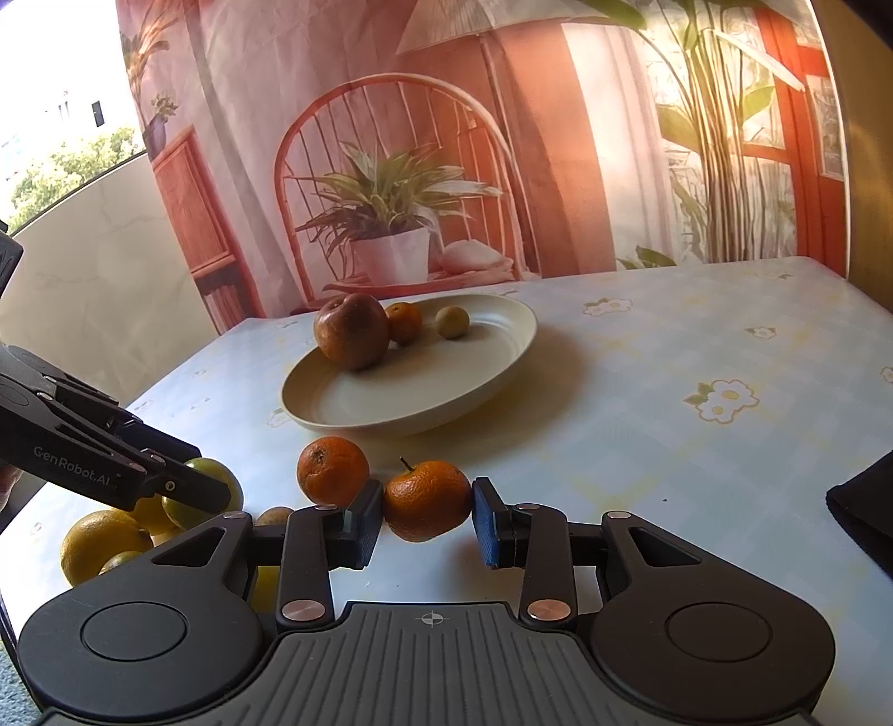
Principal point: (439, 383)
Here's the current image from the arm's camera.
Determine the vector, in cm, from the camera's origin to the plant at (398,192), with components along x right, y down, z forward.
(-4.4, -28.8, 56.1)
